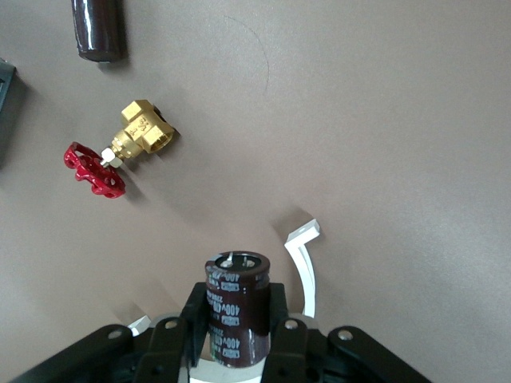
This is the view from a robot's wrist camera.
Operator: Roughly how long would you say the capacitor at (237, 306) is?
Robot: 5.2 cm
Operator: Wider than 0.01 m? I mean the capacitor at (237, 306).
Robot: Yes
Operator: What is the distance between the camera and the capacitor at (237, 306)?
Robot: 13.2 cm
